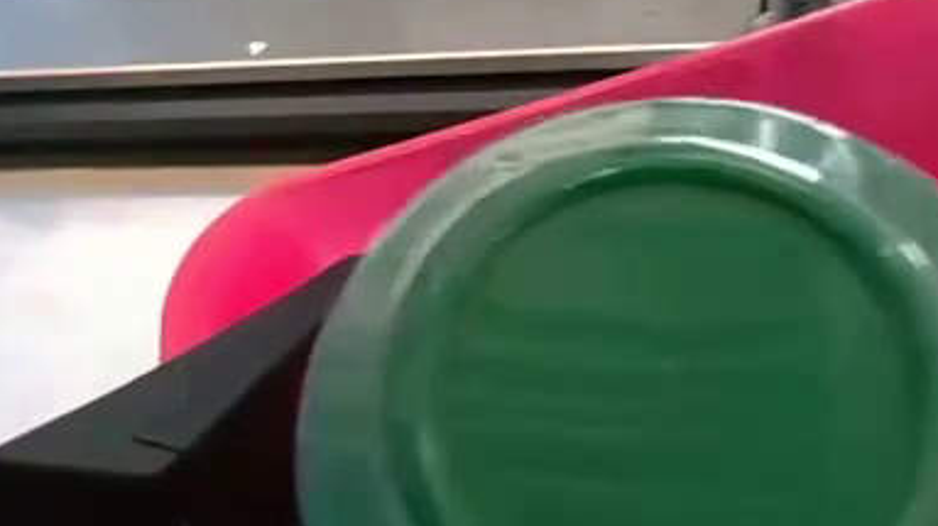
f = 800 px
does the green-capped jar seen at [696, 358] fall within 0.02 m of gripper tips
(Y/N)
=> N
